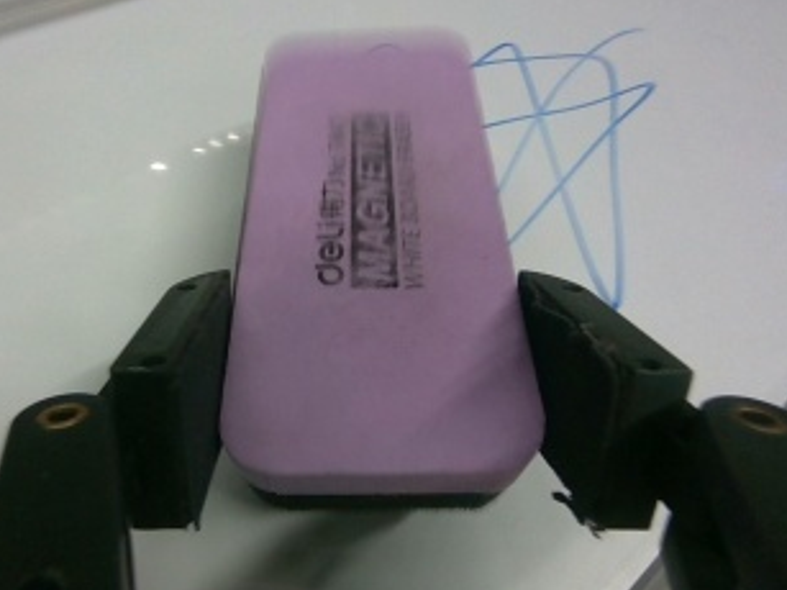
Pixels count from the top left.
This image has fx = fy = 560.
- To slide the blue scribble toward the centre of the photo, which side of it should I push, right or left? Return JSON.
- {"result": "right"}
- From the camera's viewpoint, would 'go left of the blue scribble' be a good hint for finding the purple eraser? Return JSON.
- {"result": "yes"}
- If the camera faces along -z, as in OpenGL, which would have the larger z coordinate, the purple eraser or the blue scribble? Return JSON.
- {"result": "the purple eraser"}
- When rendering a z-buffer whose values increase with distance from the camera, which has the larger value, the purple eraser or the blue scribble? Return JSON.
- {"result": "the blue scribble"}
